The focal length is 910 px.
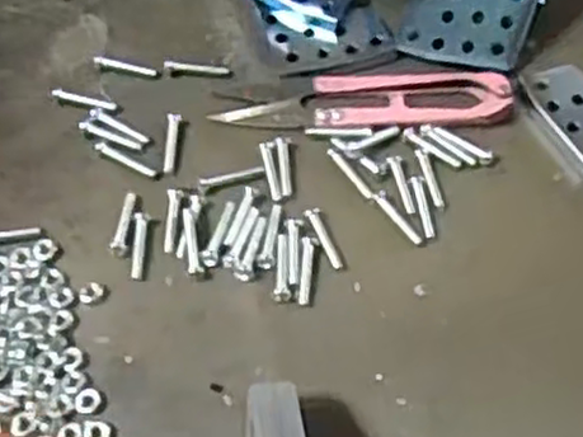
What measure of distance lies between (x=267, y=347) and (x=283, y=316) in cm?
1.1

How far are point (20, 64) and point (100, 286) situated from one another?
96mm

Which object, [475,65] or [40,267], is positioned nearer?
[40,267]

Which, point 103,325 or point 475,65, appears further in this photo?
point 475,65

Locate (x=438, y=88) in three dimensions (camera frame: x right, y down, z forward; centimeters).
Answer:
(5.2, -4.6, 31.7)

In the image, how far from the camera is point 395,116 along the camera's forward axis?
31.3 centimetres

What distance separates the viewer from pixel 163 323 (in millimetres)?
280

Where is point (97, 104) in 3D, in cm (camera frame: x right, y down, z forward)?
(-6.7, -4.0, 32.0)

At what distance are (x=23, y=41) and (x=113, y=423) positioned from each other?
0.15 meters

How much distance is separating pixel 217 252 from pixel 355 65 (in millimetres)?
89

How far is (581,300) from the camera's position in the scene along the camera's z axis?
0.28 m

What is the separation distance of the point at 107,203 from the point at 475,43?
0.14 meters

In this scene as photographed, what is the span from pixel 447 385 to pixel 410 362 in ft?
0.04

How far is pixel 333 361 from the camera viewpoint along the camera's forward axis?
27.2cm

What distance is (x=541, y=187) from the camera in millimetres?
301

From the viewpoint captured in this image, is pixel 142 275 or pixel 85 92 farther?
pixel 85 92

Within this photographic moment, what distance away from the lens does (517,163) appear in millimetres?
306

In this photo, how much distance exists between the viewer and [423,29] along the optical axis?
1.076ft

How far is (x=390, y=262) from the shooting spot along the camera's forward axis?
28.8 centimetres

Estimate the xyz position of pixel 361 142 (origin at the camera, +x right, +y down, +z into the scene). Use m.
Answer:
(0.024, -0.026, 0.307)

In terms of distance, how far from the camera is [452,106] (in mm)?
313
